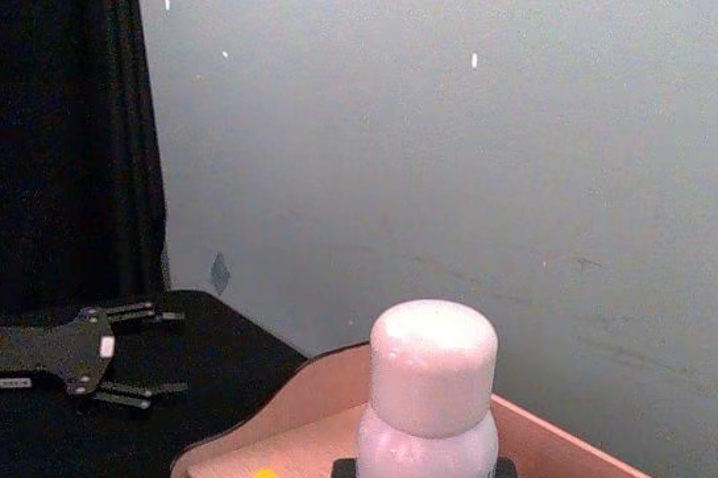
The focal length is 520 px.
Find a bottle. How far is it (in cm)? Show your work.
Location: (426, 432)
Edges: (359, 445), (497, 445)
Apparent span = 497 − 359 = 138 px
True span ≈ 3.7 cm
Depth = focal length × true span / apparent span = 520 × 3.7 / 138 = 13.9 cm
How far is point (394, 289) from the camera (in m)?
0.554
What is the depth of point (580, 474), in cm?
31.4
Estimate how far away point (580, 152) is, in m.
0.377
